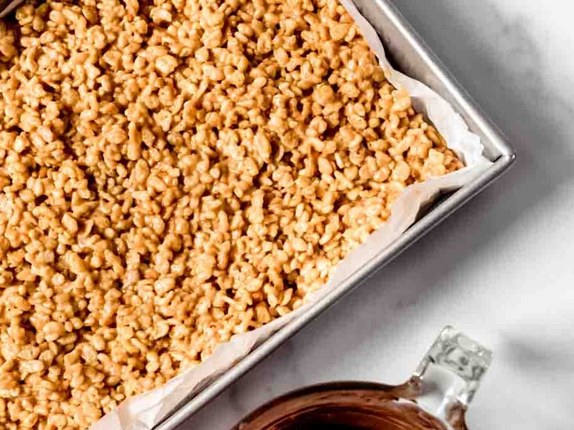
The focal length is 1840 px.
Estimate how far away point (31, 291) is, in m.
0.971
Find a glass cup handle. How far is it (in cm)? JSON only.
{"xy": [455, 361], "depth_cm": 90.2}
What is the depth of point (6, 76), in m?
0.990
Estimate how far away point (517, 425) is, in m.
0.996
